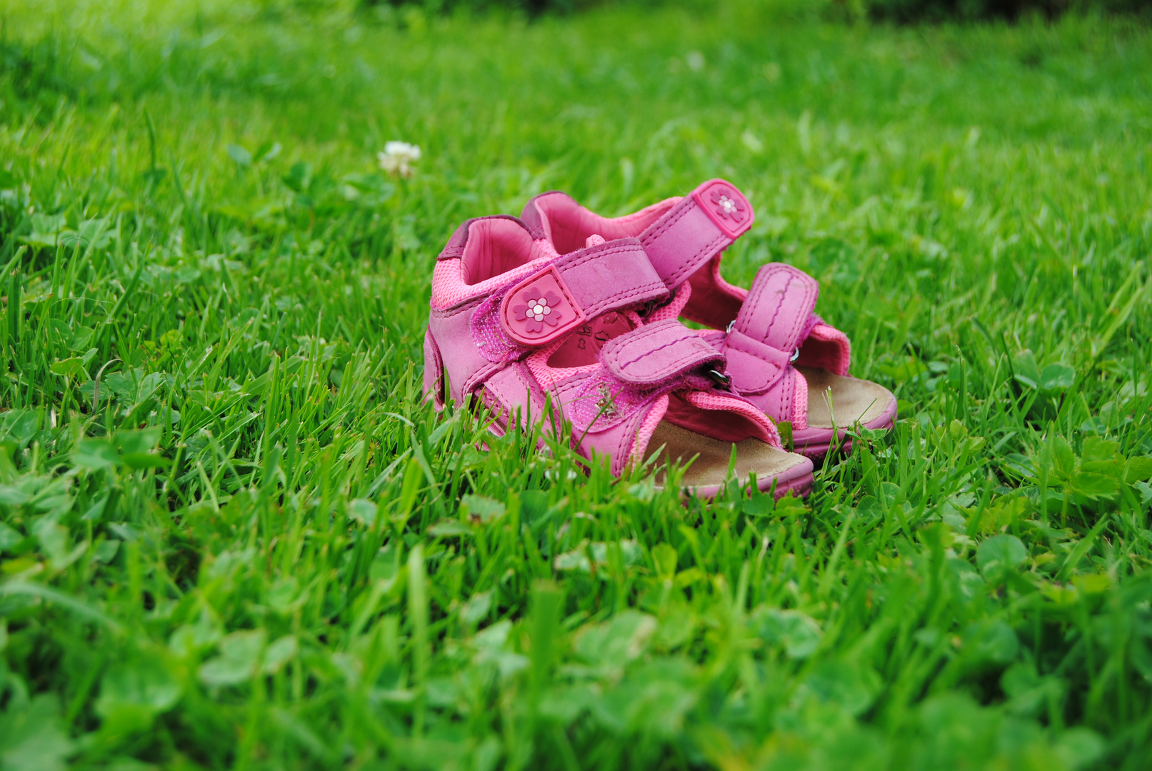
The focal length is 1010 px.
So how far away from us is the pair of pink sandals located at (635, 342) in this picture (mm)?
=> 325 millimetres
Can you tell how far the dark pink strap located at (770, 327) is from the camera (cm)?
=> 36.6 centimetres
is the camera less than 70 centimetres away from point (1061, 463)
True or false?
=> true
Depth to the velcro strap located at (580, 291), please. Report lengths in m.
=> 0.329 metres
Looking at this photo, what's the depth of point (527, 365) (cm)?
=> 33.6 centimetres
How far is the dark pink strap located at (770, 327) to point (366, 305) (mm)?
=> 165 millimetres
